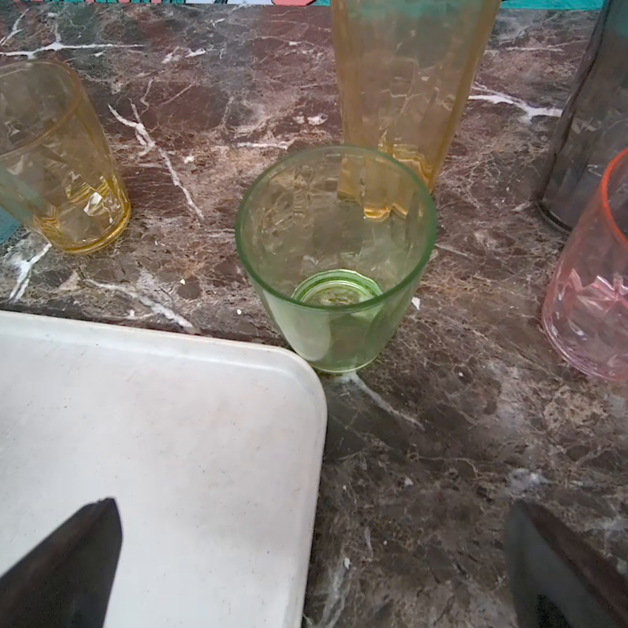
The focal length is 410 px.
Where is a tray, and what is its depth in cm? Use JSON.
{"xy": [0, 417], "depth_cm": 23.4}
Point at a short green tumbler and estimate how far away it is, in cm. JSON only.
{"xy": [315, 281], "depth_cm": 25.6}
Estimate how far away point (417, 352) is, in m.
0.235
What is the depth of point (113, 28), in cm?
44.2
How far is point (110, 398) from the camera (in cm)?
23.4
